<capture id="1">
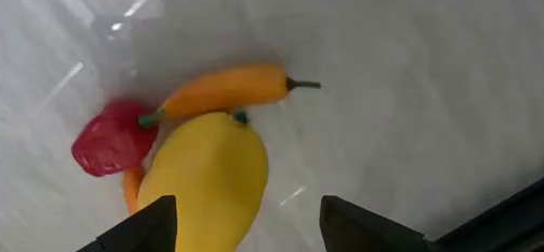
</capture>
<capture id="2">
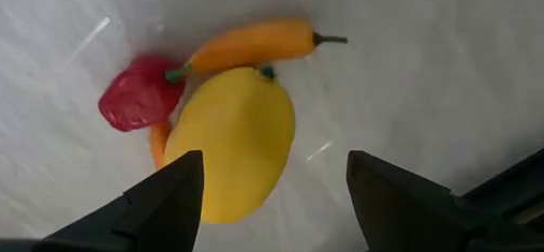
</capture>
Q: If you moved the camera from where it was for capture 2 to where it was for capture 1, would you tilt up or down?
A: up
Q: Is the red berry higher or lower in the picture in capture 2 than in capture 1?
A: higher
